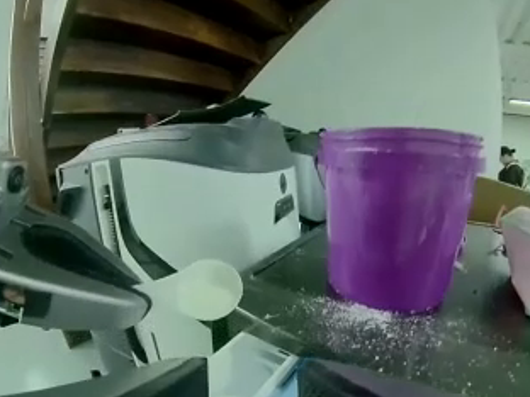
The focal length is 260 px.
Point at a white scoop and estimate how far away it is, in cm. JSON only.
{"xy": [206, 290], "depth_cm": 18.1}
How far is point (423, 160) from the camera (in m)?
0.169
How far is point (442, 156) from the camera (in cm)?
16.3
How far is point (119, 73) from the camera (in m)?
1.073
